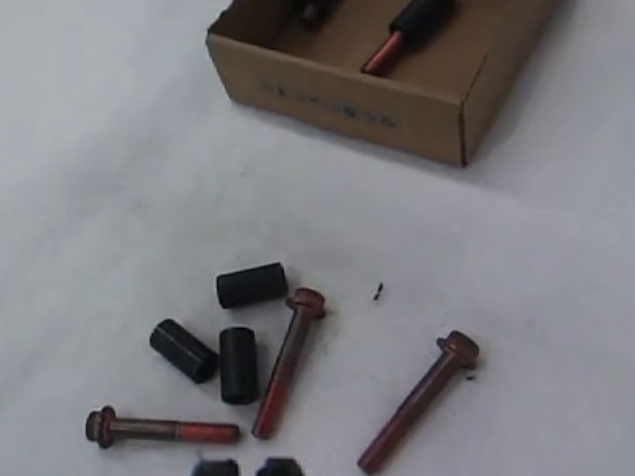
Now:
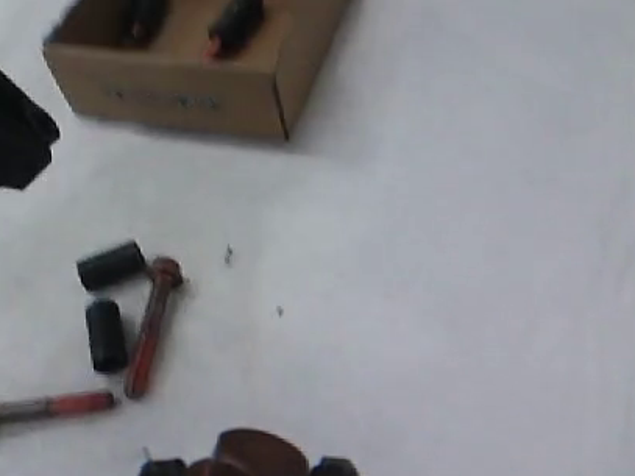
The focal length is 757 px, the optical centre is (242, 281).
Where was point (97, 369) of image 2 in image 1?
[225, 399]
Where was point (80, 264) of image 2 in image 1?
[219, 278]
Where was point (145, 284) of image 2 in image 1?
[286, 312]
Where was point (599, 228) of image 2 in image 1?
out of view
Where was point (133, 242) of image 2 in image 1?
[278, 265]
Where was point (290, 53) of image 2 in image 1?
[484, 72]
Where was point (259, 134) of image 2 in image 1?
[431, 154]
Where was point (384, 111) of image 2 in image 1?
[583, 144]
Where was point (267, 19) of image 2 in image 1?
[459, 14]
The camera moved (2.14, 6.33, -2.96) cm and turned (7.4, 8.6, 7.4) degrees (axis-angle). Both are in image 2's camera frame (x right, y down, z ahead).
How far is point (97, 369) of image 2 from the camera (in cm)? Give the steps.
Match in image 1: (225, 399)
Lens distortion: small
Corrected for the turn = (225, 399) rotated by (-7.4, -8.6, -7.4) degrees = (131, 513)
Parallax in y = 513 - 369 = 144 px
Pixels from centre = 513 - 281 = 232 px
Depth = (focal length × move down - pixels from centre × move ahead) / parallax = (757 × 6.33 - 232 × (-2.96)) / 144 = (4791.81 - (-686.72)) / 144 = 5478.53 / 144 = 38.0 cm
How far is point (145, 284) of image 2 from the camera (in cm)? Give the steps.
Match in image 1: (286, 312)
Lens distortion: small
Corrected for the turn = (286, 312) rotated by (-7.4, -8.6, -7.4) degrees = (182, 412)
Parallax in y = 412 - 284 = 128 px
Pixels from centre = 412 - 281 = 131 px
Depth = (focal length × move down - pixels from centre × move ahead) / parallax = (757 × 6.33 - 131 × (-2.96)) / 128 = (4791.81 - (-387.76)) / 128 = 5179.57 / 128 = 40.5 cm
